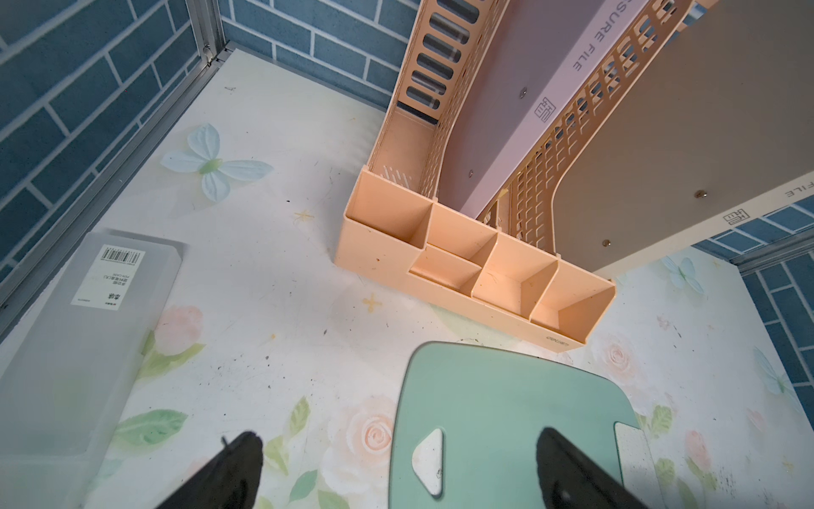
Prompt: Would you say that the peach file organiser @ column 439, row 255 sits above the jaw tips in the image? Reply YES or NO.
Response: YES

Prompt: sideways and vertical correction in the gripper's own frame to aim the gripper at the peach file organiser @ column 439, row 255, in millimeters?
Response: right 47; down 43

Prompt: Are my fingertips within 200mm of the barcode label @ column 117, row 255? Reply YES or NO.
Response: NO

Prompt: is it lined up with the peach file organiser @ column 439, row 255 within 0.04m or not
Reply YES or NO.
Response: NO

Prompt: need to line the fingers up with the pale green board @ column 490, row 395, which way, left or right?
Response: right

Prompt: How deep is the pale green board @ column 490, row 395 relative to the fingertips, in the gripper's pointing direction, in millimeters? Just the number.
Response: 178

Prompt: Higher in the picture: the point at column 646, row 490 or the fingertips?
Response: the fingertips

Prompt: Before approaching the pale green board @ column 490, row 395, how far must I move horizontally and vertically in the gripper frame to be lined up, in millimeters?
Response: right 109; down 186

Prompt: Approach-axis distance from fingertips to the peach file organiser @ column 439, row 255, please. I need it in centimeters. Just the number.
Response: 23.4

